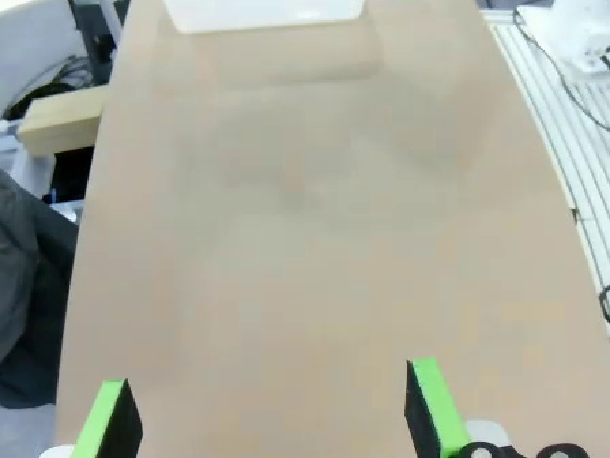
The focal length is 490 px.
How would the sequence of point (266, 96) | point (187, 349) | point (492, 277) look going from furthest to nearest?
1. point (266, 96)
2. point (492, 277)
3. point (187, 349)

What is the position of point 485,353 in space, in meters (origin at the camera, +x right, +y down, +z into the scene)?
(0.184, 0.124, 0.469)

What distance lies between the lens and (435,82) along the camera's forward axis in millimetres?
658

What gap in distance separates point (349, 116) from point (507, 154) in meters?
0.21

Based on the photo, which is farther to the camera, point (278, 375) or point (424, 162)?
point (424, 162)

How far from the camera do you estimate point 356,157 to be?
0.59 metres

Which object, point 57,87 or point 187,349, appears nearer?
point 187,349

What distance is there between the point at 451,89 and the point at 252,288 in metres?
0.39

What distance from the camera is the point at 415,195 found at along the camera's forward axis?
0.56 metres

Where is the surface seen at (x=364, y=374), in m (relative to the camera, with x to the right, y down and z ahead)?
(0.059, 0.140, 0.464)

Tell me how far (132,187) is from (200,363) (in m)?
0.24

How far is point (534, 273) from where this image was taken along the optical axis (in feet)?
1.68

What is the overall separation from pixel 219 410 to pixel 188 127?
36.2 cm

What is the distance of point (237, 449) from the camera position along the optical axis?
1.406 ft

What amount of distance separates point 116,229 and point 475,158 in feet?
1.46

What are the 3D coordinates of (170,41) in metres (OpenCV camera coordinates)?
(-0.206, -0.296, 0.721)

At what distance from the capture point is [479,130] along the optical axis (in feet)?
2.02

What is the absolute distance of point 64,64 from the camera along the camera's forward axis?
206.0cm

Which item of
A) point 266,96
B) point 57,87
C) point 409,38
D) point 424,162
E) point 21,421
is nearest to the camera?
point 424,162

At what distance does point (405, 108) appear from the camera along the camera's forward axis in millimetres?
633

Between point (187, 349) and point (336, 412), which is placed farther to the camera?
point (187, 349)

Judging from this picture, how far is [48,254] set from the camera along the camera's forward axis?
0.74 meters

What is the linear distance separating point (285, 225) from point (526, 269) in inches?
10.82
